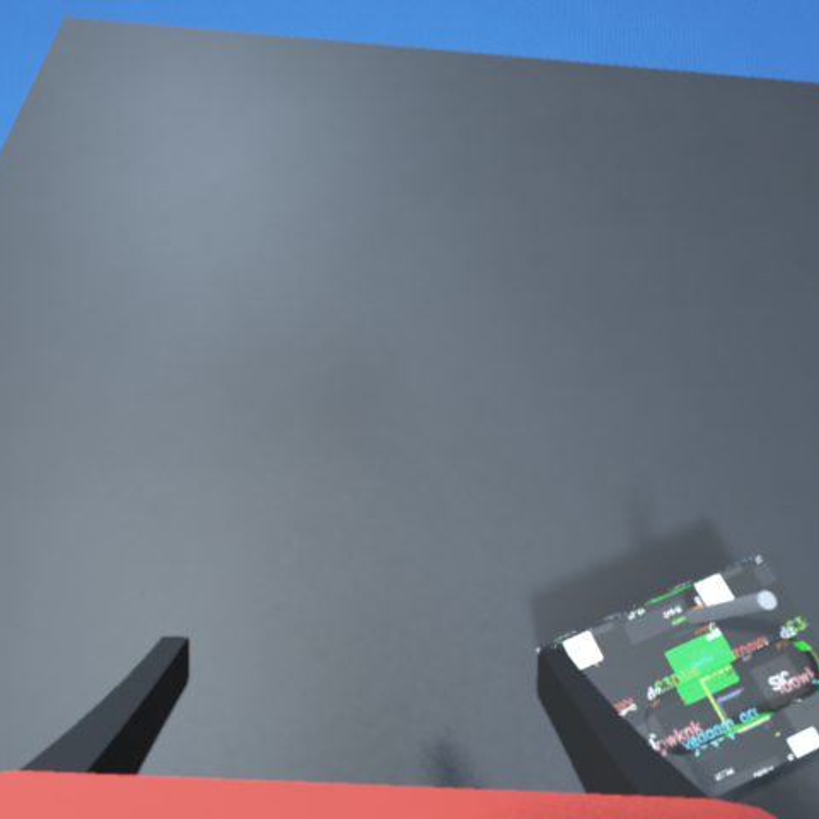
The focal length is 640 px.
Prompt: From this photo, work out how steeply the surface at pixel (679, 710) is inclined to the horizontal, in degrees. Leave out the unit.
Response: 0

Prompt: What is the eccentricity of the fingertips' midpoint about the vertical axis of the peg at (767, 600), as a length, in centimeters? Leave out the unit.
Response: 17

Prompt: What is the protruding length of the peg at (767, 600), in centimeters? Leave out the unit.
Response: 6

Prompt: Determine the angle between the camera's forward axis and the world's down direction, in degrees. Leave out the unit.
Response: 24

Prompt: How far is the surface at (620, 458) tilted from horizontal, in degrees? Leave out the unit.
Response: 0

